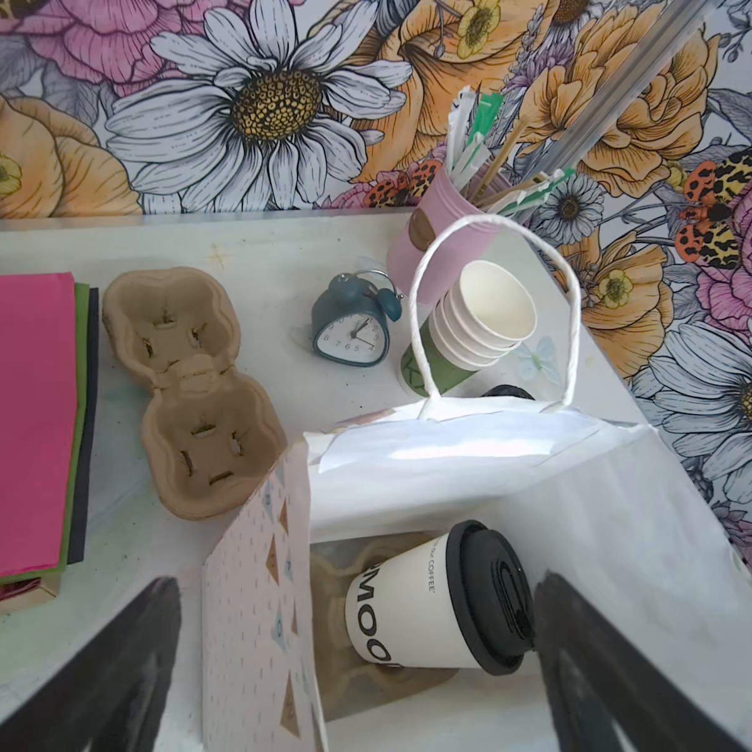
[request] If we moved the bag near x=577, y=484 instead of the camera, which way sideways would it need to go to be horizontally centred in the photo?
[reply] left
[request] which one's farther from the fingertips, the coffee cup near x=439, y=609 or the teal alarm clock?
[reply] the teal alarm clock
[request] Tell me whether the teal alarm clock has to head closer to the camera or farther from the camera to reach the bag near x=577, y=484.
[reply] closer
